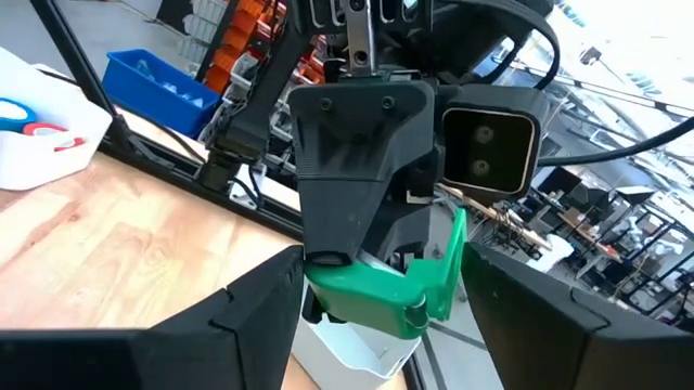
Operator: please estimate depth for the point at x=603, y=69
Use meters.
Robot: 4.119
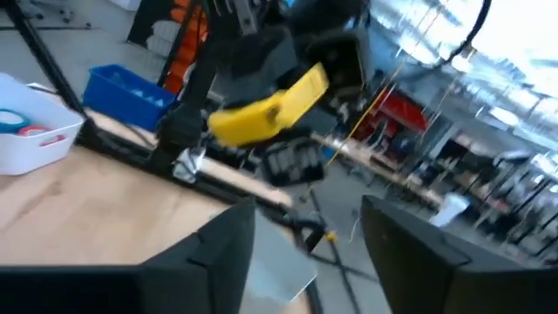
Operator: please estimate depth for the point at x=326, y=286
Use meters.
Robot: 1.998
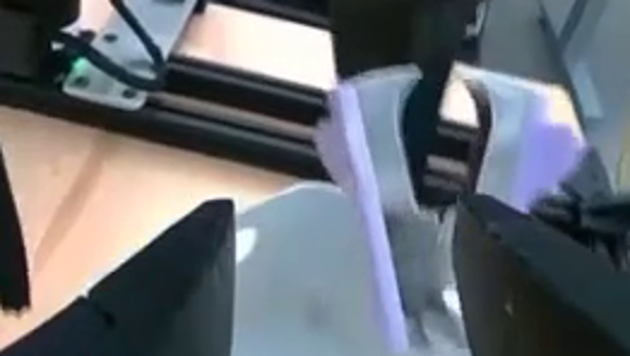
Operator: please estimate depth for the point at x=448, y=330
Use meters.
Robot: 0.156
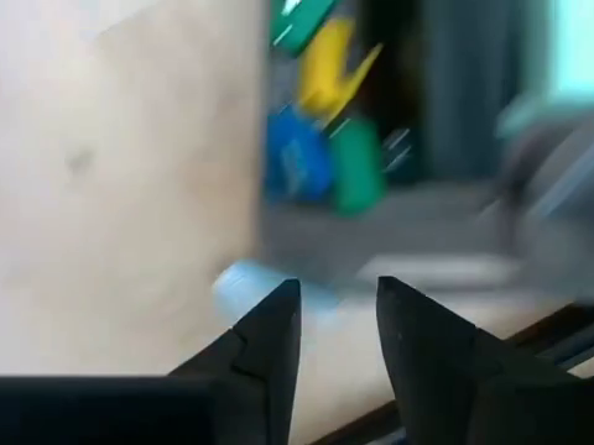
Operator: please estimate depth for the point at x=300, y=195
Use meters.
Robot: 0.175
